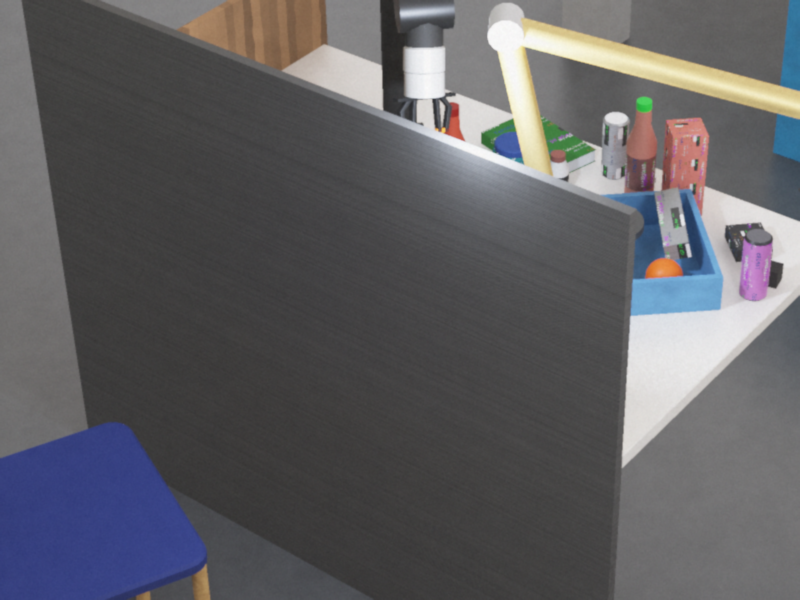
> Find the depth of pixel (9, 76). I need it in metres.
5.68 m
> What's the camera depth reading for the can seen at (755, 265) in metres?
3.59 m
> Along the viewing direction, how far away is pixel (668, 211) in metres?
3.71 m
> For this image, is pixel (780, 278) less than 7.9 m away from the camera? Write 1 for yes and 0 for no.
1
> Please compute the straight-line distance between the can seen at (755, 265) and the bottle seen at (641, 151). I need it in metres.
0.37 m
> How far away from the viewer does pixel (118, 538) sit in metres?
3.43 m
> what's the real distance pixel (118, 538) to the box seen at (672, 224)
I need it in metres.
1.19 m
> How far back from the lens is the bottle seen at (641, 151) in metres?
3.83 m
